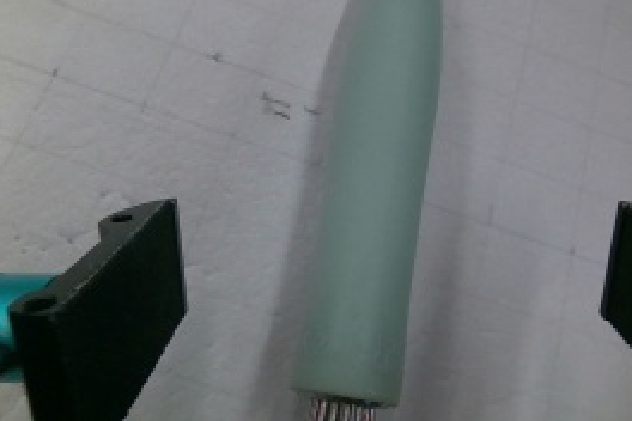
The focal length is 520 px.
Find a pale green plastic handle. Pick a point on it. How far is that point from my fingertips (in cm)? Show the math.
Where the fingertips would meet: at (389, 230), depth: about 11.2 cm
Pale green plastic handle: at (350, 357), depth: about 9.4 cm
Ahead = object depth - fingertip depth = 9.4 - 11.2 = -1.8 cm
Right of the fingertips: about -0.9 cm
Down from the fingertips: about 2.2 cm
Straight-line distance = sqrt(ahead^2 + right^2 + down^2) = sqrt((-1.8)^2 + (-0.9)^2 + 2.2^2) = 3.0 cm
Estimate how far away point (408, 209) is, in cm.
11.1
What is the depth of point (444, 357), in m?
0.124
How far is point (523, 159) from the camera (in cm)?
14.5
